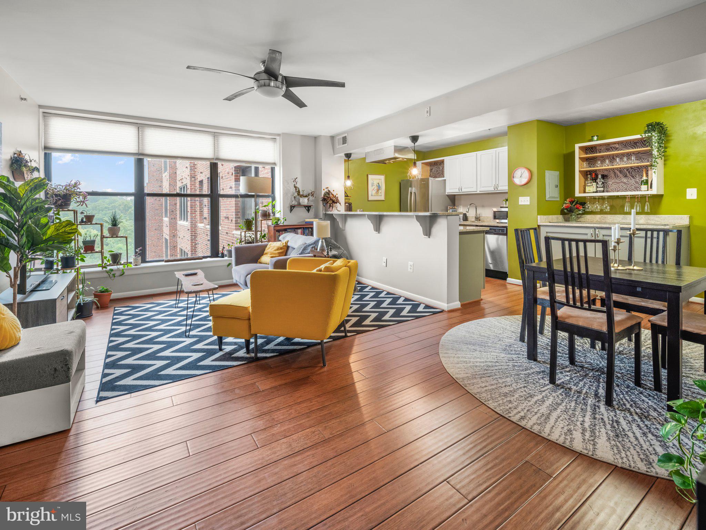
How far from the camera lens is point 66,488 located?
63.5 inches

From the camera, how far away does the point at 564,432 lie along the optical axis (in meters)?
1.97

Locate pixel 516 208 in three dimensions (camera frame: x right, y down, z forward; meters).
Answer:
(2.55, -0.87, 5.84)

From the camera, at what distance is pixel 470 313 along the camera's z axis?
13.9ft

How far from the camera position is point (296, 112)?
516cm

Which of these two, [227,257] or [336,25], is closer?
[336,25]

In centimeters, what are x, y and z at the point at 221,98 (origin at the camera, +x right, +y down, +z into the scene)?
(-159, -202, 456)

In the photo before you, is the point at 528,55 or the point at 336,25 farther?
the point at 528,55

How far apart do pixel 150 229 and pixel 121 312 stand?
5.46 ft

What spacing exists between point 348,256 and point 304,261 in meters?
2.57

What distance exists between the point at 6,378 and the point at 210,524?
1320 millimetres

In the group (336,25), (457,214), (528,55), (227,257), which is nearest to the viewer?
(336,25)

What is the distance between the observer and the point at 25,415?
77.0 inches

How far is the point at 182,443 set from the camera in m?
1.92

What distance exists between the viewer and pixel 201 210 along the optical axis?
6156 millimetres

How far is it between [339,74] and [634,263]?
3180mm

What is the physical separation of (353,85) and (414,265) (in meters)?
2.26

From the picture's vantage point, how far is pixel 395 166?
8.59 metres

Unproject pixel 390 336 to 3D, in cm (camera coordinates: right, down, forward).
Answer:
(35, 67, 351)

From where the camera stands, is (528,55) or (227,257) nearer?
(528,55)

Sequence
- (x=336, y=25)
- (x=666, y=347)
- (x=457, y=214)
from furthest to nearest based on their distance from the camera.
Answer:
1. (x=457, y=214)
2. (x=336, y=25)
3. (x=666, y=347)

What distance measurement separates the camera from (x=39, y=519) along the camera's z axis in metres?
1.46

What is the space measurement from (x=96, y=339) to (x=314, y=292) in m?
2.36
